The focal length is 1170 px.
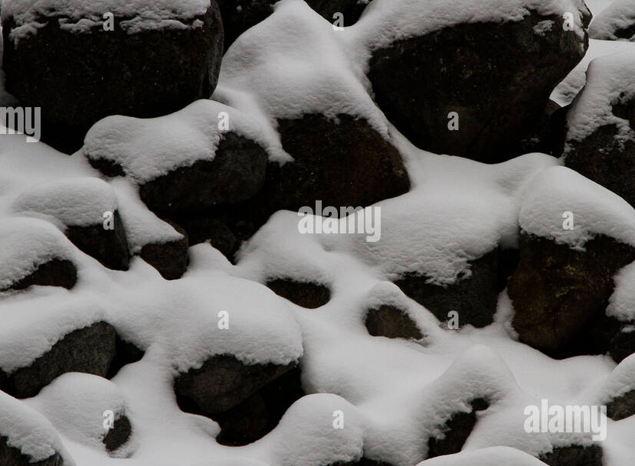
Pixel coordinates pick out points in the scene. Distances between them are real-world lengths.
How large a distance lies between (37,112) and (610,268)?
15.1ft

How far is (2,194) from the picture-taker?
8.60 metres

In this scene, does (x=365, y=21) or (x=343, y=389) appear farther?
(x=365, y=21)

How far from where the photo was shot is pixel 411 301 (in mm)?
8729

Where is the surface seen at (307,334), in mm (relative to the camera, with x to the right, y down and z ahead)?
(-70, 716, 8177)

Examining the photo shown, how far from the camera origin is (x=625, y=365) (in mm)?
7797

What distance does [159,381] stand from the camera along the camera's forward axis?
25.2 feet

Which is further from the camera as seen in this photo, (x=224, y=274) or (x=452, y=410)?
(x=224, y=274)

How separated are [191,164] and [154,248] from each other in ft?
2.36

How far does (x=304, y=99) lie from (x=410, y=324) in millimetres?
2116

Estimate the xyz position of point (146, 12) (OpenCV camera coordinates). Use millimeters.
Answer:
(-1305, -1685, 8969)

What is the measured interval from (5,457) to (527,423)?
3.13m

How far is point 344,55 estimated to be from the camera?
32.4 ft

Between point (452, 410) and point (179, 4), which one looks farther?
point (179, 4)

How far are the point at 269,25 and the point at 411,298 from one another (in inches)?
108

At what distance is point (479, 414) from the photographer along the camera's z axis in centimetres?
733

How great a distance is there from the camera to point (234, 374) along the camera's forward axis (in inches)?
300

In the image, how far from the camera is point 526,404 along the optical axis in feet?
23.9

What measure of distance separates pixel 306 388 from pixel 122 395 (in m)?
1.26

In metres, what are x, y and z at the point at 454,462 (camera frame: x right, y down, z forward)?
(0.59, 0.99, 4.99)

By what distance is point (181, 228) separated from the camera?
8.88 meters
